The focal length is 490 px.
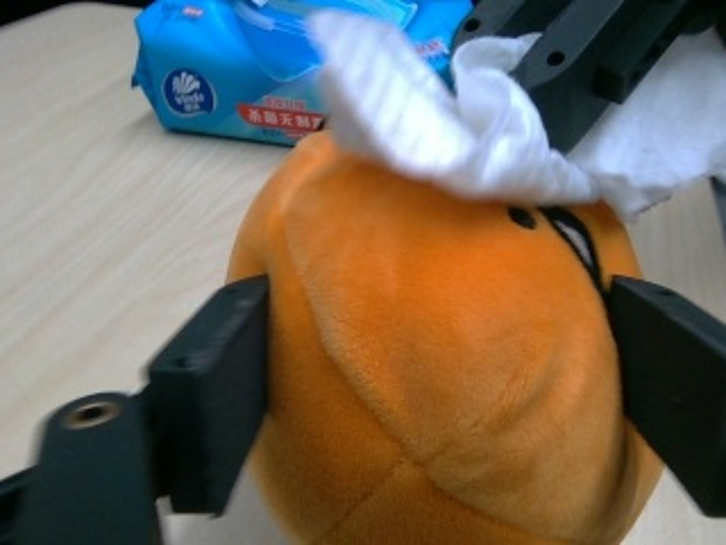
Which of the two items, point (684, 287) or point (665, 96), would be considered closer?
point (665, 96)

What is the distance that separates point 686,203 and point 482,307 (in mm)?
248

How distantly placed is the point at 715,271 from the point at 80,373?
28.3 centimetres

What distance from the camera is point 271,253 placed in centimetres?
8.8

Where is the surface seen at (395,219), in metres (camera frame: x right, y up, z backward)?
(0.006, 0.009, -0.082)

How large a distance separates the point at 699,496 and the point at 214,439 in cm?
6.9

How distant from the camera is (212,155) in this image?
308 millimetres

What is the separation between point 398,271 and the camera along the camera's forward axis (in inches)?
3.38

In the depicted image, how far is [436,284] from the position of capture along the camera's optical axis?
83 millimetres

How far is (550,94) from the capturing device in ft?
0.259

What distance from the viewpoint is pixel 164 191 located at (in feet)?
0.927

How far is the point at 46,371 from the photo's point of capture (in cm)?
19.8

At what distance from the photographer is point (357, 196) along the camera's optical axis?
0.272 feet

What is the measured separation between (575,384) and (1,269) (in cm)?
26.0

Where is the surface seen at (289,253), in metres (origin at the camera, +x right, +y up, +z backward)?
(-0.012, 0.003, -0.084)

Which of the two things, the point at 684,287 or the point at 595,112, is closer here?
the point at 595,112

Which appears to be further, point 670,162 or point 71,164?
point 71,164

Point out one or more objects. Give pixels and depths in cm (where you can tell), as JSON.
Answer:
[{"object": "white wet wipe", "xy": [427, 116]}, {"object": "plush", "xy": [439, 387], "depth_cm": 7.8}]
